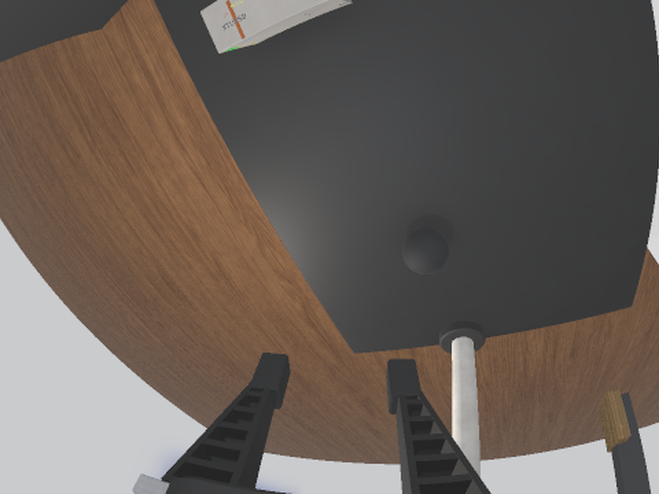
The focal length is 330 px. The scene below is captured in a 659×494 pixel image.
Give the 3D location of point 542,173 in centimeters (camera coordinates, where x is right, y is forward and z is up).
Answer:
(27.8, 36.6, 9.8)

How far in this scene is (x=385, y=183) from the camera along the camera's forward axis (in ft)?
1.432

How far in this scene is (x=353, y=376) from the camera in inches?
97.76

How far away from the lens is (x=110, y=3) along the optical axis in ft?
3.166

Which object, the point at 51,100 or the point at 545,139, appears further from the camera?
the point at 51,100

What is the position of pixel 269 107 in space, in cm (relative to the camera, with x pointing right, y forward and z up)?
(-8.1, 40.5, 18.0)

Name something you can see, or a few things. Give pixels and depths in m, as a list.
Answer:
- box (258, 17): 0.254 m

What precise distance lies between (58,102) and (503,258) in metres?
2.418

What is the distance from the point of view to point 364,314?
0.616 metres

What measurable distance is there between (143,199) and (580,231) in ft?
6.800

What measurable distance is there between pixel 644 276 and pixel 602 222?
66.42 inches

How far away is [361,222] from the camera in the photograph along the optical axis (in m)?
0.486

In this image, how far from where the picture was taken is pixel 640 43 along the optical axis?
0.215 meters

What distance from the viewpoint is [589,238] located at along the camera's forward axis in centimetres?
39.9

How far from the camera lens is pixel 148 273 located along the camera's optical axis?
2.265 m

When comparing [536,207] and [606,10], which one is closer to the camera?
[606,10]

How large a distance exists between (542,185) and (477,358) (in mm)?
1996

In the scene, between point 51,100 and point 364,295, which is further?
point 51,100
